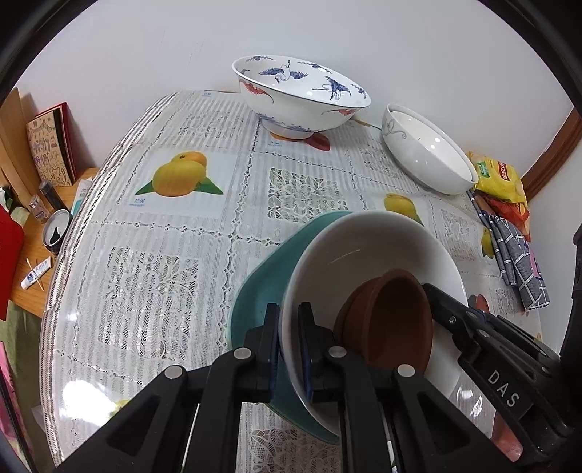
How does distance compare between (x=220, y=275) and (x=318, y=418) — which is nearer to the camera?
(x=318, y=418)

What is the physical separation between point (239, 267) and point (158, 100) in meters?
0.329

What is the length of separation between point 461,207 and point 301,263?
398 millimetres

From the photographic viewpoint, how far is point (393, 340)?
4.59 inches

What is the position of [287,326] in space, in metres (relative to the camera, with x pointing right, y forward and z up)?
(0.000, 0.088, -0.030)

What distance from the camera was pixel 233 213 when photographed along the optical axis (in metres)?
0.188

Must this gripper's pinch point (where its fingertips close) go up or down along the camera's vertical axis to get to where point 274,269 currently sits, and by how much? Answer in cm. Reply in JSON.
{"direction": "up", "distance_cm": 2.5}

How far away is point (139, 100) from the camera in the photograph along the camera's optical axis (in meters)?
0.279

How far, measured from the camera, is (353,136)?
0.313m

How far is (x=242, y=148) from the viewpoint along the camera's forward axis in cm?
23.2

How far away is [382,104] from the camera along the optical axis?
1.061 feet

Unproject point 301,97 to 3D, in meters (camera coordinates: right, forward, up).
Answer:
(0.013, 0.173, 0.146)

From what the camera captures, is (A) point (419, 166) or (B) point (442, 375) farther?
(A) point (419, 166)

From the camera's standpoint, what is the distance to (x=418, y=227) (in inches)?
4.67

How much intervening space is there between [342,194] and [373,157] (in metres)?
0.118

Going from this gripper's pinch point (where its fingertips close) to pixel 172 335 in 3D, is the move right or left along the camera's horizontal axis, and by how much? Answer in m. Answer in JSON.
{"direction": "left", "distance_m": 0.080}

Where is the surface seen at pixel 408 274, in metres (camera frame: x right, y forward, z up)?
(0.068, 0.113, -0.012)

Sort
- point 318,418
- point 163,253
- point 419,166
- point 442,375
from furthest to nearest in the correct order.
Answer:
point 419,166 → point 163,253 → point 442,375 → point 318,418

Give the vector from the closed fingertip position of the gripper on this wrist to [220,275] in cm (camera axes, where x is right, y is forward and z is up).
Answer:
(-5.0, 3.1, 1.9)

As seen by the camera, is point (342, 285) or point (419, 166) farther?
point (419, 166)

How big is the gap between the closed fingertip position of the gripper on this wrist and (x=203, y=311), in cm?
6.2

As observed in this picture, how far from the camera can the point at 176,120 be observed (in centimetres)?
23.6

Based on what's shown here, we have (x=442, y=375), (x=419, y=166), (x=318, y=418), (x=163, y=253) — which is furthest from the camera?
(x=419, y=166)

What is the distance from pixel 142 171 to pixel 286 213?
0.160 metres

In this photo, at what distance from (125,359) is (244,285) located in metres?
0.107

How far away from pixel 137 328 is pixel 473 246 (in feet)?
1.445

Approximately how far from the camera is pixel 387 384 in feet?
0.206
